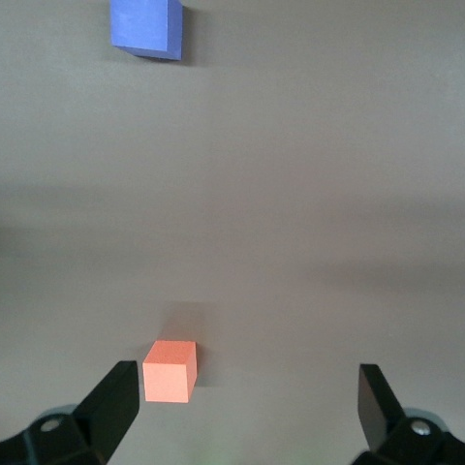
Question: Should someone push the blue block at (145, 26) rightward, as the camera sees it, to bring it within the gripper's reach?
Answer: yes

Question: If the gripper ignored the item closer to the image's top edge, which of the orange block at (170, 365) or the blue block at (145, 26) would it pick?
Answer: the orange block

